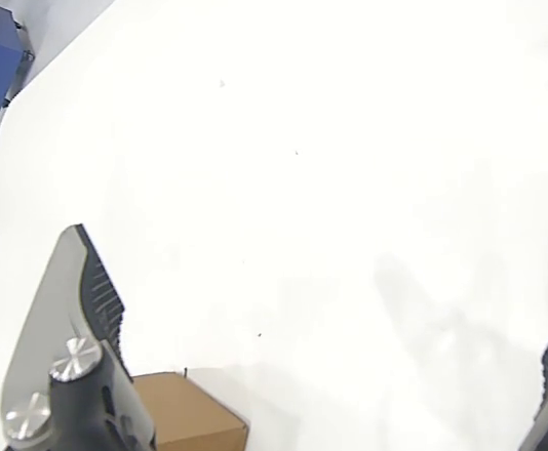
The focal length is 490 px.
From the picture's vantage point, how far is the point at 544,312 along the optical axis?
0.595 feet

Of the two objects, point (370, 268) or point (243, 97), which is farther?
point (243, 97)

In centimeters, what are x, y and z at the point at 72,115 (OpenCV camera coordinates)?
(-22.4, -12.7, 58.7)

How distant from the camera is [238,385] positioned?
299 mm

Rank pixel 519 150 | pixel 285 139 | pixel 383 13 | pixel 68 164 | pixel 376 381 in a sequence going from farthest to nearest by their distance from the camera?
pixel 68 164
pixel 285 139
pixel 383 13
pixel 376 381
pixel 519 150

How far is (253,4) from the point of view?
372 millimetres

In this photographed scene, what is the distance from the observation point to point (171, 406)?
0.292 m

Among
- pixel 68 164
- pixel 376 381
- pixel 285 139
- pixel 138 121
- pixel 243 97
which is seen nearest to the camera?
pixel 376 381

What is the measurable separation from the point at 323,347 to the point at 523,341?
102mm

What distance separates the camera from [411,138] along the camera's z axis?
237mm

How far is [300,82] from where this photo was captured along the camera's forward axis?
31.4cm

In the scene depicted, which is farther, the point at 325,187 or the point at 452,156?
the point at 325,187

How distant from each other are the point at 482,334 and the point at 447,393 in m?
0.029

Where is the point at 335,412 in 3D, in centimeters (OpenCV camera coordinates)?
(3.4, 9.2, 24.6)

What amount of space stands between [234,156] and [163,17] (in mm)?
212

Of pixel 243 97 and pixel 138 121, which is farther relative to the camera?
pixel 138 121

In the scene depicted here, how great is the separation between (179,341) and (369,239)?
0.167 m

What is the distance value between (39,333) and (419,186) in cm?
18.2

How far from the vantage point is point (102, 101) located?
0.536 m

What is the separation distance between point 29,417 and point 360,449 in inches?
7.39

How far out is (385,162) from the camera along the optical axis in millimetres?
247

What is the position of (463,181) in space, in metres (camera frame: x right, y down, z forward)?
(0.087, -0.019, 0.213)

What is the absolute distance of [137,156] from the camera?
45.2 cm
